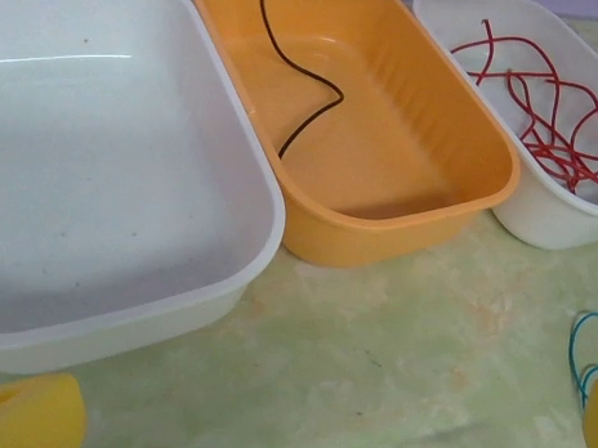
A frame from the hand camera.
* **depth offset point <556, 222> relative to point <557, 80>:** -11.8 centimeters
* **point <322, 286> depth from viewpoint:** 30.2 centimeters
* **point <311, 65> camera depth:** 41.7 centimeters
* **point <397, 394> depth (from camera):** 27.3 centimeters
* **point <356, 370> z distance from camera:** 27.7 centimeters
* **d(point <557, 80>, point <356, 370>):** 33.4 centimeters
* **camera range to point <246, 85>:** 38.5 centimeters
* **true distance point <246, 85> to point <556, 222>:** 24.1 centimeters
